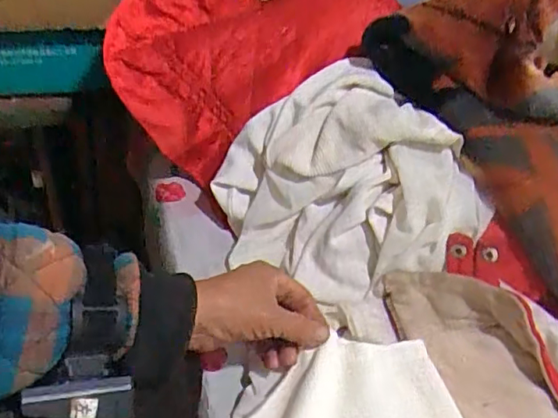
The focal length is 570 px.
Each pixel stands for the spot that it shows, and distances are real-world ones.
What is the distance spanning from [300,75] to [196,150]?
0.143 m

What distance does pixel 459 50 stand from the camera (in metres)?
0.545

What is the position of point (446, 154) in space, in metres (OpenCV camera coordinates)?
(0.152, -0.049, 0.528)

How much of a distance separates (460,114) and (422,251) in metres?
0.132

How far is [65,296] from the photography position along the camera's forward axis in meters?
0.343

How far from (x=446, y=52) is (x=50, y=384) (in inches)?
17.51

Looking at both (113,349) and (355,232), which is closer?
(113,349)

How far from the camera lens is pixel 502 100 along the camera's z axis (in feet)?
1.667

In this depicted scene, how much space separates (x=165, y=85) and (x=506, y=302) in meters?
0.427

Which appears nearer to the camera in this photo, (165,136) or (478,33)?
(478,33)

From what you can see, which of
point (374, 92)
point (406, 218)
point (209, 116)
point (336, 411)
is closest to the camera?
point (336, 411)

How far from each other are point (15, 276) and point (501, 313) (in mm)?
360

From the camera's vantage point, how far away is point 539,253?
50.8cm

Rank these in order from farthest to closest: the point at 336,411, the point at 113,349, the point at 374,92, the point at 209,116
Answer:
the point at 209,116, the point at 374,92, the point at 336,411, the point at 113,349

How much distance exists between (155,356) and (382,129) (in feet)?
0.945

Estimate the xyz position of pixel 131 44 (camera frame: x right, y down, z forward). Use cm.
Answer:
(-17.8, -19.9, 68.2)

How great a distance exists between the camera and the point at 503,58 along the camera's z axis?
50.8 cm

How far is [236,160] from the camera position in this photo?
0.604 metres

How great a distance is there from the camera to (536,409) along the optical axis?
1.430 feet

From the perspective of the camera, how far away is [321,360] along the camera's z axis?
1.443 feet

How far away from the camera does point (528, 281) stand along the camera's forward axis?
508 mm

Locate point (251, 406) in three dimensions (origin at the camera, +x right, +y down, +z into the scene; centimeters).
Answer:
(-2.1, 15.3, 44.3)

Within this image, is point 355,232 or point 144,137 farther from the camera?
point 144,137
